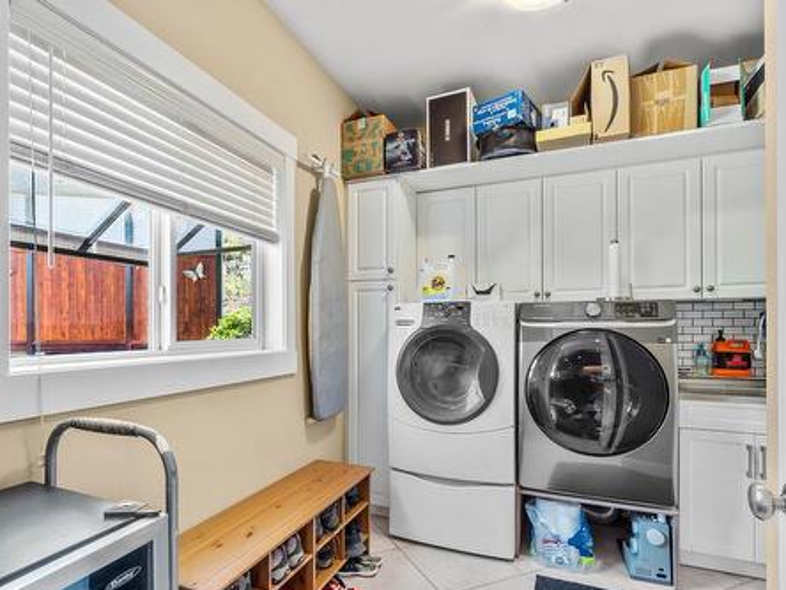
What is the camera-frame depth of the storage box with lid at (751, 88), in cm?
220.3
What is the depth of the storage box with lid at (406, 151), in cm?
275.2
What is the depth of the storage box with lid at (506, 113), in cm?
253.5
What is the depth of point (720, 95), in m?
2.287
